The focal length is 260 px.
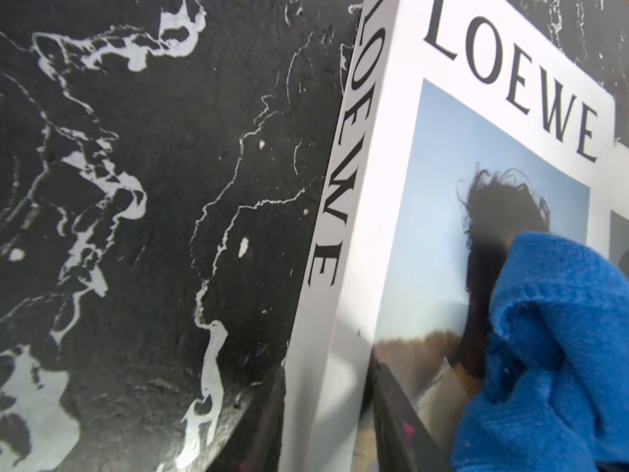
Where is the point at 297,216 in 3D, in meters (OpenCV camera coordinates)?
(-0.007, -0.008, 0.117)

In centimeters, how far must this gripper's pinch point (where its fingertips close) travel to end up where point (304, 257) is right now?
4.6

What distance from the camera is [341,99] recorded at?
12.5 centimetres

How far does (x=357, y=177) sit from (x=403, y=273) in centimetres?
3.8

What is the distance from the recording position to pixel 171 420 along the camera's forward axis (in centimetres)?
9.8

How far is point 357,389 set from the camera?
8.9cm

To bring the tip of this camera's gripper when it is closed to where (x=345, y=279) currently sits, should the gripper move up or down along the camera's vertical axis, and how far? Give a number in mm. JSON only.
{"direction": "up", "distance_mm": 35}

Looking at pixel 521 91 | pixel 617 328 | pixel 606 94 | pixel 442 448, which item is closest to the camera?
pixel 617 328

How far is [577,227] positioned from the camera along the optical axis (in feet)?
0.446

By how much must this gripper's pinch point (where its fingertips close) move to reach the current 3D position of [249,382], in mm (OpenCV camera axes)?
(-32, 5, 11)

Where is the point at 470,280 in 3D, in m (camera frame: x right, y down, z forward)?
(0.068, 0.018, 0.111)

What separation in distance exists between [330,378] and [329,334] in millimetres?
13

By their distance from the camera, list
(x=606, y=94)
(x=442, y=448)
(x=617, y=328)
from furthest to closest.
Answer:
(x=606, y=94) > (x=442, y=448) > (x=617, y=328)

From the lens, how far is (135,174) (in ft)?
0.328

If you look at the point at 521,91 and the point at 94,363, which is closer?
the point at 94,363

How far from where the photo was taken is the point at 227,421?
0.104 m

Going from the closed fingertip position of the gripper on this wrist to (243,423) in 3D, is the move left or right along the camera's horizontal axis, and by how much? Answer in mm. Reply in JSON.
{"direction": "left", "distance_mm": 24}

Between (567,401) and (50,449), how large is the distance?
169 millimetres

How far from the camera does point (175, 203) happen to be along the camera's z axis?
10.3 cm

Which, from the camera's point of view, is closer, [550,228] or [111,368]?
[111,368]

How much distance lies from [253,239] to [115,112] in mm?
64

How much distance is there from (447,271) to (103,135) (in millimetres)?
138

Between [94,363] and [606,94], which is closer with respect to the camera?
[94,363]

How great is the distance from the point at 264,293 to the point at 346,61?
11.0 centimetres

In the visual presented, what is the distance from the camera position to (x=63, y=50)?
95mm

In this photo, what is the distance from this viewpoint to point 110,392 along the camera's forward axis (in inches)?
3.70

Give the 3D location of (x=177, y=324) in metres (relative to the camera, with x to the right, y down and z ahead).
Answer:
(-0.050, 0.030, 0.101)
